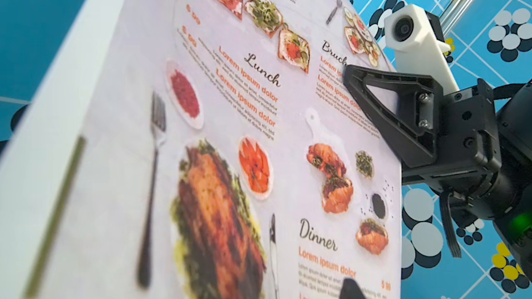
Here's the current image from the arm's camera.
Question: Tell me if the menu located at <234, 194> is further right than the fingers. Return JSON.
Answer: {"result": false}

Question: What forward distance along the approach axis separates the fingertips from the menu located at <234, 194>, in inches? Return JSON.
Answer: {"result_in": 1.4}

